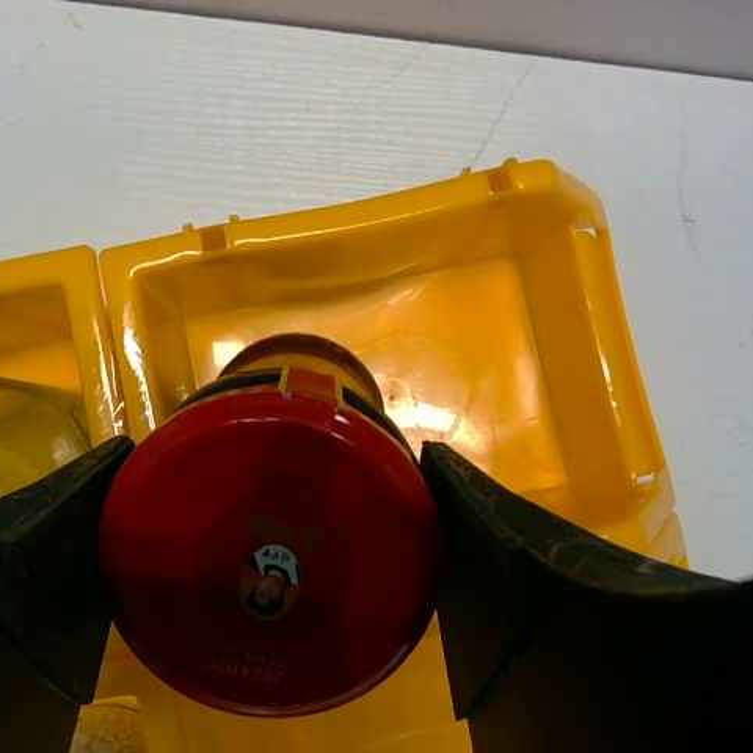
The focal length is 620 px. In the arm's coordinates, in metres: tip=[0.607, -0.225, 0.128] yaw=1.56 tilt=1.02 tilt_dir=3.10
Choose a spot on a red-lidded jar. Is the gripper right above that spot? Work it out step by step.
Red-lidded jar: pixel (269, 573)
Spot straight below the gripper: (278, 451)
Gap right in the image ≈ -0.001 m
Gap up in the image ≈ -0.021 m
Image right, in the arm's axes = (cos(yaw), sin(yaw)) = (cos(1.56), sin(1.56)) = (0.011, 1.000)
Image up, in the arm's axes = (-sin(yaw), cos(yaw)) = (-1.000, 0.011)
Move = gap right × image right + gap up × image up = -0.001 × (0.011, 1.000) + (-0.021) × (-1.000, 0.011) = (0.021, -0.001) m
New position = tip + move = (0.607, -0.225) + (0.021, -0.001) = (0.628, -0.226) m
Distance to move = √(0.021² + (-0.001)²) = 0.021 m
Lined up (within 0.02 m)? 0.021 ≥ 0.02, so no
